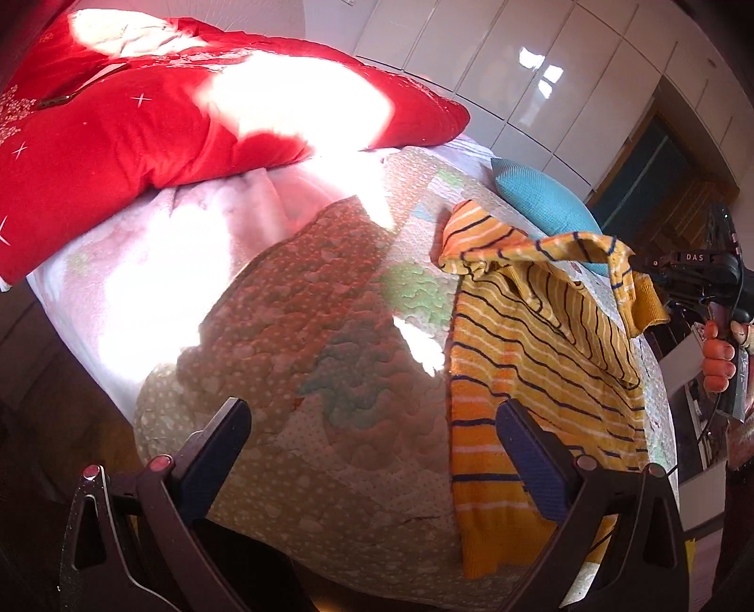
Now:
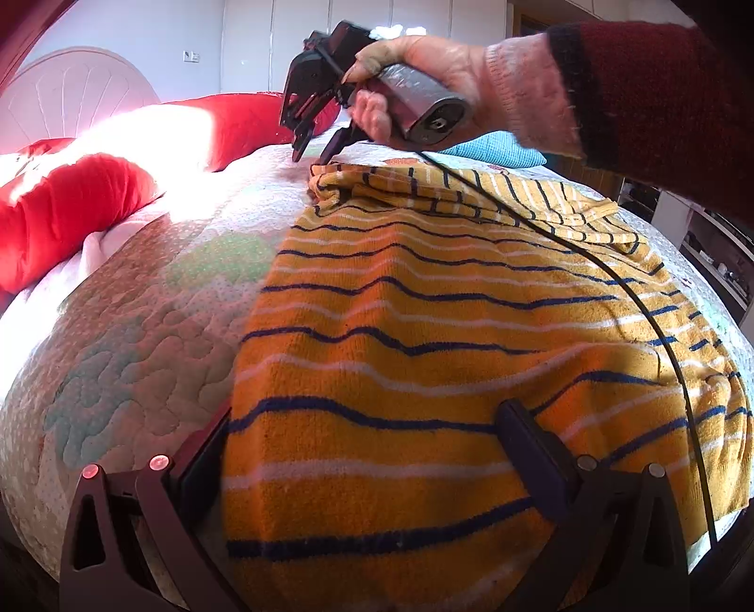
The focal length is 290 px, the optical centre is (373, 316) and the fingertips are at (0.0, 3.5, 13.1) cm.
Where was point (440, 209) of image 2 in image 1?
[542, 313]
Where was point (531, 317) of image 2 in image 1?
[559, 410]
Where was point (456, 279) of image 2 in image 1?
[536, 375]
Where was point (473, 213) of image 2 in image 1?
[557, 324]
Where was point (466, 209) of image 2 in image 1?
[555, 320]
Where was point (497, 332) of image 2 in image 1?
[545, 413]
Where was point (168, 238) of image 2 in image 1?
[364, 239]
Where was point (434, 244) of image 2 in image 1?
[532, 343]
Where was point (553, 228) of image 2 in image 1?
[592, 353]
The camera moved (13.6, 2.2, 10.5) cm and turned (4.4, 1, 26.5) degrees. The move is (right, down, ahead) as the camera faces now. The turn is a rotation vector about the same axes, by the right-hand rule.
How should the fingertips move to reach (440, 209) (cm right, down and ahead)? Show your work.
Same point in image 1: (542, 313)
Lens distortion: too large to triangulate
Depth: about 24.7 cm
Right of the camera: about 6.1 cm
Down from the camera: about -9.7 cm
From the fingertips = (right, down, depth) - fingertips = (6.1, -9.7, 24.7) - (0.0, 3.5, 13.1) = (6.1, -13.2, 11.6) cm
Between the fingers? no
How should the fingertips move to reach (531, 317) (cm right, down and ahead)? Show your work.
Same point in image 1: (559, 410)
Lens distortion: too large to triangulate
Depth: about 14.8 cm
Right of the camera: about 9.0 cm
Down from the camera: about 0.1 cm
From the fingertips = (right, down, depth) - fingertips = (9.0, 0.1, 14.8) - (0.0, 3.5, 13.1) = (9.0, -3.4, 1.7) cm
Between the fingers? no
